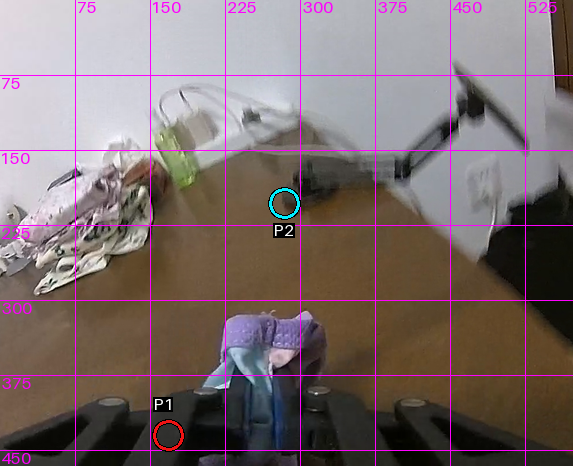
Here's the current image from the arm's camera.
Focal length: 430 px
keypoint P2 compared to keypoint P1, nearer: keypoint P1
